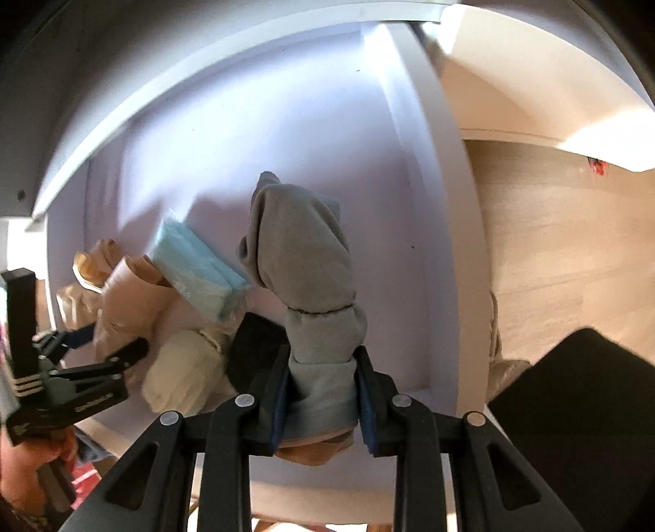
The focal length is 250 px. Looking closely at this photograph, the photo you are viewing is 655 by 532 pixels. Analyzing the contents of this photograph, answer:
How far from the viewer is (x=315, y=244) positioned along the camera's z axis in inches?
3.56

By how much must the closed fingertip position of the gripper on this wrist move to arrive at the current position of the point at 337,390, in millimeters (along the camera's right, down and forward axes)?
(5, 5, -36)

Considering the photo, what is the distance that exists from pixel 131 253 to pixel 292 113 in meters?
0.20

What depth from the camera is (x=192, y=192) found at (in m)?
0.18

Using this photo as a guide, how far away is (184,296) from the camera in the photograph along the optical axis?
0.564 feet

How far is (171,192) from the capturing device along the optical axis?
18.0cm

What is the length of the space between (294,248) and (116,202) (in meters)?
0.25

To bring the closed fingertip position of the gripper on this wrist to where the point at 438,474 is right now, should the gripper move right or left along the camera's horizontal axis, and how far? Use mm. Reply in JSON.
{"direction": "right", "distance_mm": 28}

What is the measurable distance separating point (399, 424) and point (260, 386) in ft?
0.17

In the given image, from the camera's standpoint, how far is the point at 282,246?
9.0cm

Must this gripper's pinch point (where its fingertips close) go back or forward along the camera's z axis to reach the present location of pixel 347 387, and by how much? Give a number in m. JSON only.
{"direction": "back", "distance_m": 0.034}

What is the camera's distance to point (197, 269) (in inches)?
6.69

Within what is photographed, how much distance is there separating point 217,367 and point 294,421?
11.5 centimetres

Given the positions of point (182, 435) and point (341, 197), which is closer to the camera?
point (182, 435)

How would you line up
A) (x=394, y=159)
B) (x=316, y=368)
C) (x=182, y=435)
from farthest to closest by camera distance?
1. (x=394, y=159)
2. (x=316, y=368)
3. (x=182, y=435)

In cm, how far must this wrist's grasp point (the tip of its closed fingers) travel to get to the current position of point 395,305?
6.4

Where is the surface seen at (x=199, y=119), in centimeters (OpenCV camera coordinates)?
(-10.8, -14.6, 16.8)

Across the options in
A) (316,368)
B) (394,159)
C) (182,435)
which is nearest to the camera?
(182,435)

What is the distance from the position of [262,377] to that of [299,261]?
4.8cm

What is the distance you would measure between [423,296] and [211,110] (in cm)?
22.9

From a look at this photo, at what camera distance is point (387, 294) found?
165 mm

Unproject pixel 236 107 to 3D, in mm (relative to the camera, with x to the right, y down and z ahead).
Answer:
(-71, -146, 161)

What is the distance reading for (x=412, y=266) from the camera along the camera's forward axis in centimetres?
15.8

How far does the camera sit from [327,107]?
0.15 m

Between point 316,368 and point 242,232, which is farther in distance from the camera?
point 242,232

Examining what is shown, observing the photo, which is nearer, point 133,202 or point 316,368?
point 316,368

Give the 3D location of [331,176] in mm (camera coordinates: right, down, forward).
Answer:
(6, -72, 158)
